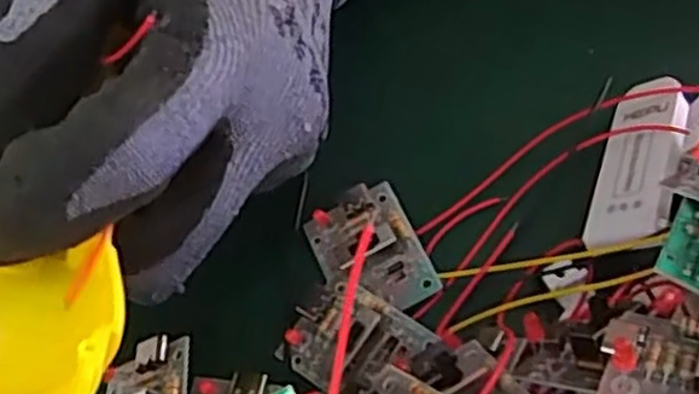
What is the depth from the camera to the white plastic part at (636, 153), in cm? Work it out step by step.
Edge pixels: (662, 77), (619, 248)
Real size parallel to the image plane ≈ 4.7 cm
Apparent size = √((662 − 619)² + (248 − 77)²) = 176 px
Focal length ≈ 840 px
Depth = focal length × real size / apparent size = 840 × 4.7 / 176 = 22.4 cm
